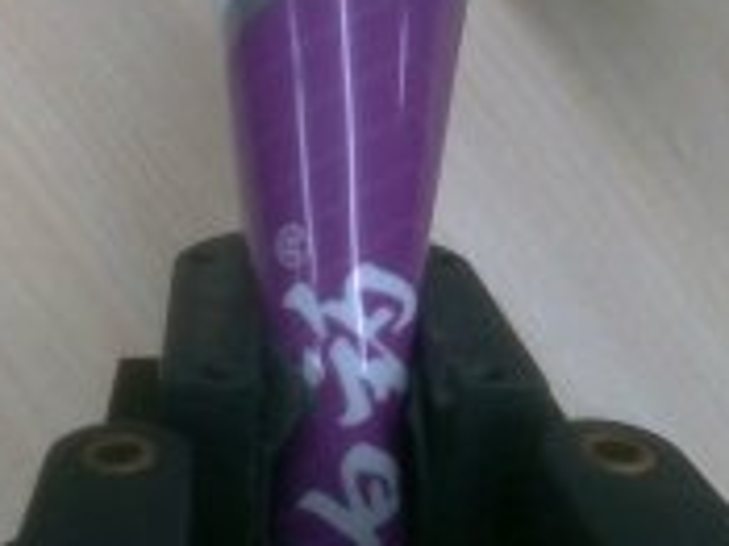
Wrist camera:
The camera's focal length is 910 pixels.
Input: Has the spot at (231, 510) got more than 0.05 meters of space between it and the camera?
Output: yes
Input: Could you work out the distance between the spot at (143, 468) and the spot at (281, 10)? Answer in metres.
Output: 0.041 meters
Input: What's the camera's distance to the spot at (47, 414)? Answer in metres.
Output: 0.156 meters
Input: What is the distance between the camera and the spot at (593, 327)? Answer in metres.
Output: 0.177 meters
